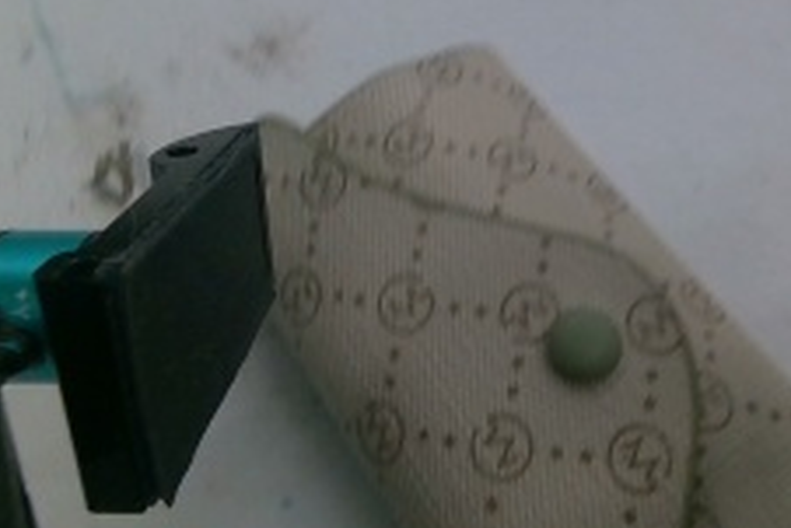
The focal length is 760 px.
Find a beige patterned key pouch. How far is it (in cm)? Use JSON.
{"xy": [656, 466], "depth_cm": 10.1}
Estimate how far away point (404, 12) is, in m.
0.18
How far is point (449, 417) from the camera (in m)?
0.11
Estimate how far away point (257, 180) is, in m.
0.10
